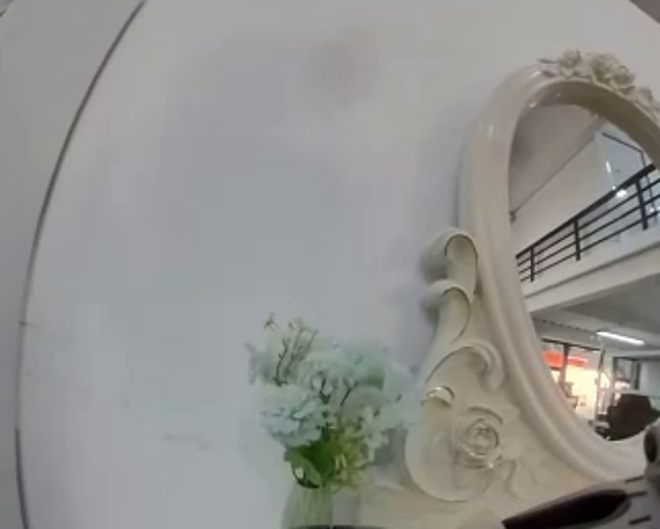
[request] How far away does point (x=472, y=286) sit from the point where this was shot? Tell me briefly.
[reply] Somewhere near 335 millimeters.
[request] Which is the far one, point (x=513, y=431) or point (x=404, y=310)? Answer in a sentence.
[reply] I'd go with point (x=404, y=310).
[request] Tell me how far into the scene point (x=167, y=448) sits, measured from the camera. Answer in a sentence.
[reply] The camera is 340 millimeters from point (x=167, y=448).
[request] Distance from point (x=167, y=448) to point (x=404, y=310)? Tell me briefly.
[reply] About 376 millimeters apart.
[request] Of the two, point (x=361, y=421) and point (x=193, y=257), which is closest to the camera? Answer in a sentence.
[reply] That would be point (x=361, y=421).
